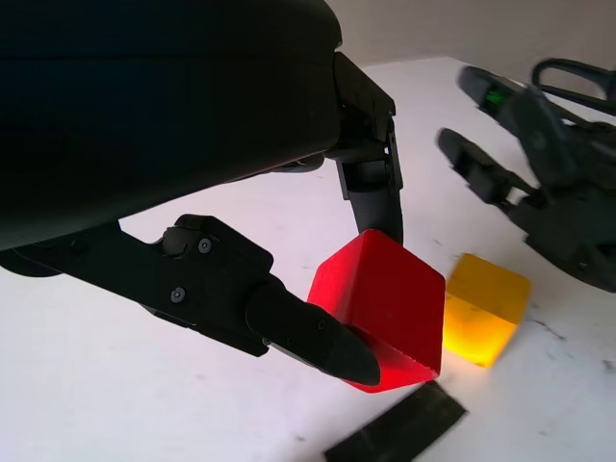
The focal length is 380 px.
Prompt: Check whether the distance from the camera to pixel (215, 355) is below 50 centimetres.
A. No
B. Yes
Response: B

Prompt: What's the distance to pixel (276, 398) from the camera position?
A. 21.8 centimetres
B. 11.2 centimetres
C. 5.8 centimetres
Response: A

Prompt: Could you estimate how far pixel (166, 380) is from the camera?
A. 10.5 centimetres
B. 22.4 centimetres
Response: B

